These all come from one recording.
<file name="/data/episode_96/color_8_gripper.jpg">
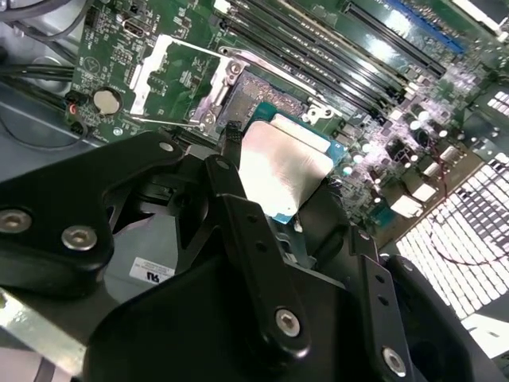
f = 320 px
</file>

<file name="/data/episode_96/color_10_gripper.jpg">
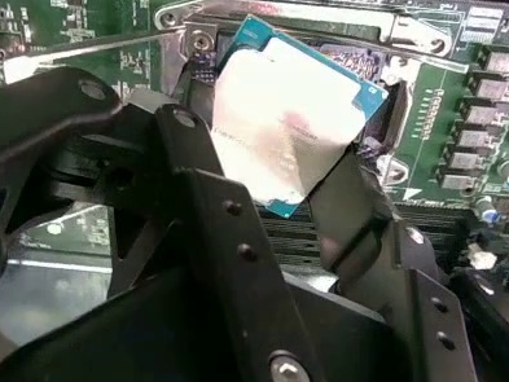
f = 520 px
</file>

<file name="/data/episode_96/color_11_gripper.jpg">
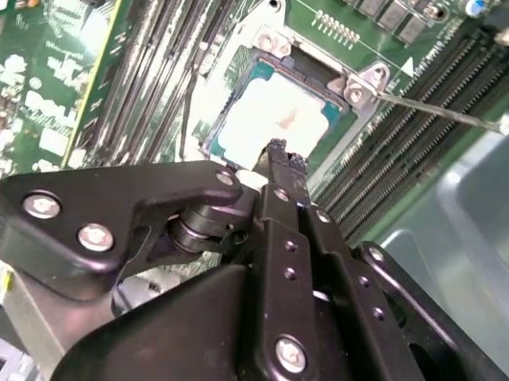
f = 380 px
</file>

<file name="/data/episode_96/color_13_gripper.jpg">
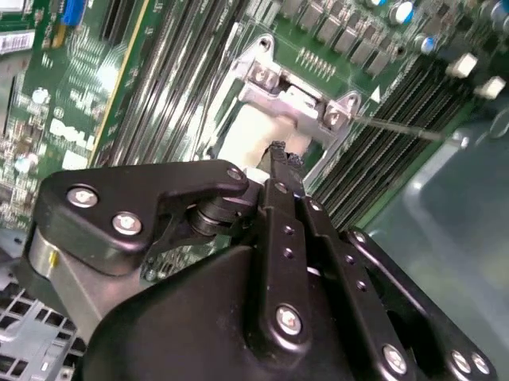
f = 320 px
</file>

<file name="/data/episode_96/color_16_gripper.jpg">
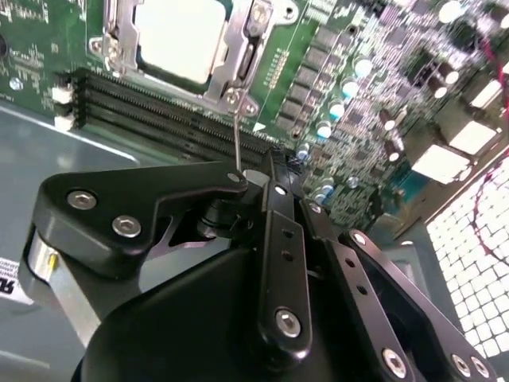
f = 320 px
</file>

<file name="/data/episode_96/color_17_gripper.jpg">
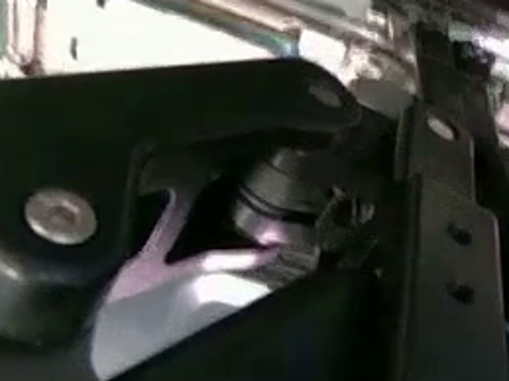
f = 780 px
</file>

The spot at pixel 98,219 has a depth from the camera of 78 mm.
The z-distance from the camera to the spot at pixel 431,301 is 77 mm.
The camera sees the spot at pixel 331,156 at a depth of 113 mm.
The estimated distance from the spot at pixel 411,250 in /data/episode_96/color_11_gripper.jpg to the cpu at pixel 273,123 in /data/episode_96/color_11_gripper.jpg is 99 mm.
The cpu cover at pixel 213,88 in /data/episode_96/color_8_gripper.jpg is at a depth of 242 mm.
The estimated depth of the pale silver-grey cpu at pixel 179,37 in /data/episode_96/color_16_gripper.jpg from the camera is 161 mm.
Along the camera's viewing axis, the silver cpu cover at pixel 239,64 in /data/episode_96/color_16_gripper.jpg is 168 mm out.
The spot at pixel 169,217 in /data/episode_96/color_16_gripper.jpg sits 94 mm from the camera.
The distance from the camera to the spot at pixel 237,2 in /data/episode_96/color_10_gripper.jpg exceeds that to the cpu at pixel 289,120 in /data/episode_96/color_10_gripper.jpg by 24 mm.
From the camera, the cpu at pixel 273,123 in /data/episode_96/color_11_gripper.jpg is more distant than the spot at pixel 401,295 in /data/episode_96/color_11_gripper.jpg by 76 mm.
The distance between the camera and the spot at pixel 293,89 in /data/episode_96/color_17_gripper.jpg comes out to 113 mm.
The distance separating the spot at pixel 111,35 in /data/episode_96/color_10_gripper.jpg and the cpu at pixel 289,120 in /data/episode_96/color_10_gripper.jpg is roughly 74 mm.
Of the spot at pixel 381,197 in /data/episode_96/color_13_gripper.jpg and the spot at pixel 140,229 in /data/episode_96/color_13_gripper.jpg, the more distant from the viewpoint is the spot at pixel 381,197 in /data/episode_96/color_13_gripper.jpg.
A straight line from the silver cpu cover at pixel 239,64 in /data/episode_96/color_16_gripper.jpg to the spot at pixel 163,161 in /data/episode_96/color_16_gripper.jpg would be 93 mm long.
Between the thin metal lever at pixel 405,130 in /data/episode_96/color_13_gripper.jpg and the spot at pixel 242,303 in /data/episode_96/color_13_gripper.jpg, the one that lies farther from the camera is the thin metal lever at pixel 405,130 in /data/episode_96/color_13_gripper.jpg.
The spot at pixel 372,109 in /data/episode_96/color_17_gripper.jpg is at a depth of 125 mm.
